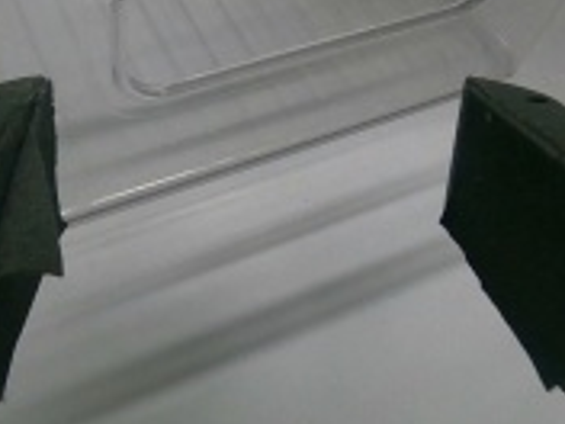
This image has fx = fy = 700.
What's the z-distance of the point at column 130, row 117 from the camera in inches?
That's 6.7 inches.

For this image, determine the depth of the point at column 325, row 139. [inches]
I'd say 7.1 inches.

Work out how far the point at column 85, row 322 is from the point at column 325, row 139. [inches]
About 3.0 inches, straight-line.

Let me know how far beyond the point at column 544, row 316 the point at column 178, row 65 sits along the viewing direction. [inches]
About 3.5 inches further away.

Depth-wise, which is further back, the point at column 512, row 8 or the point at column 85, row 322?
The point at column 512, row 8.

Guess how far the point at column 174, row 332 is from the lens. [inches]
The camera is 5.7 inches from the point at column 174, row 332.

